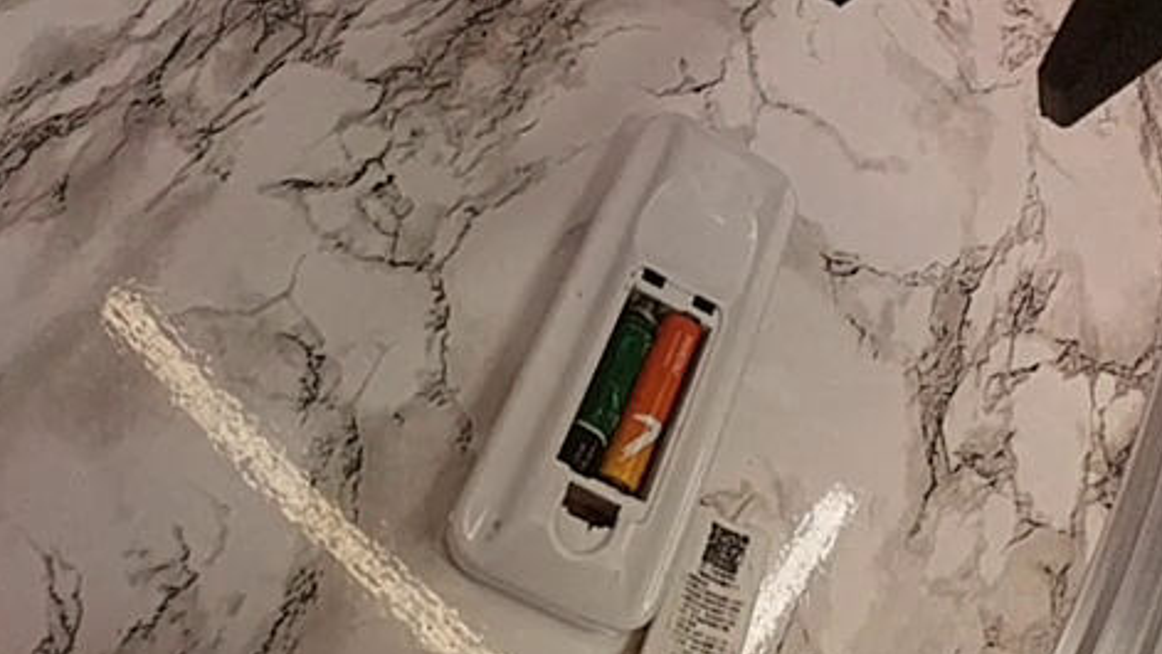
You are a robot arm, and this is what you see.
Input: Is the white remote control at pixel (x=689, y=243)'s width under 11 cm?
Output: Yep
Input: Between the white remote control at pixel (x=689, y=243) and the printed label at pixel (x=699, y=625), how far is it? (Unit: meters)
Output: Approx. 0.092 m
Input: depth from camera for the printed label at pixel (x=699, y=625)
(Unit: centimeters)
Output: Approx. 19.0 cm
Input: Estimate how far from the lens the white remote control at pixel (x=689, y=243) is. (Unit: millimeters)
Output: Approx. 198 mm
